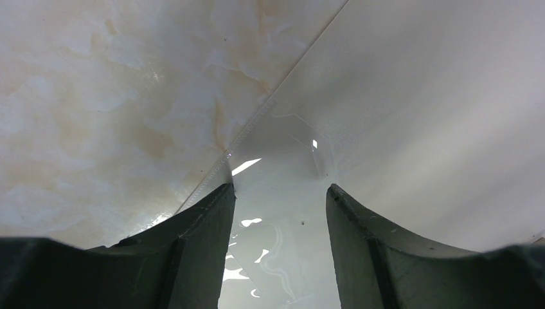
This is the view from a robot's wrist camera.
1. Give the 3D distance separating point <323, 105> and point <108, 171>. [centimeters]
Best guess: 11.0 centimeters.
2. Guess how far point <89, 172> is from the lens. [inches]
5.2 inches, roughly.
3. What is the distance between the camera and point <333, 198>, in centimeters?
It's 12.5 centimeters away.
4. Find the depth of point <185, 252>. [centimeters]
The depth is 7.5 centimeters.
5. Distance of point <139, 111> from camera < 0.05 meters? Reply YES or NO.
NO
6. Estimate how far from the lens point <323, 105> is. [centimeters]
13.6 centimeters.
